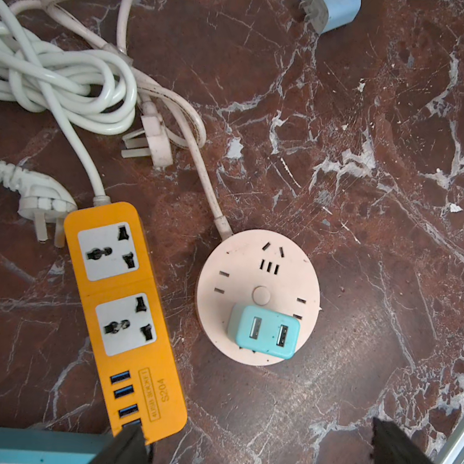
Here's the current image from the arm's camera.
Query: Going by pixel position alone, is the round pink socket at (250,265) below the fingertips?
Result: no
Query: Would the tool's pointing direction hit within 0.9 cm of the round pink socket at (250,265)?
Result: no
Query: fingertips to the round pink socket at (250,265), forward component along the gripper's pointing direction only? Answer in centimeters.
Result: 15.1 cm
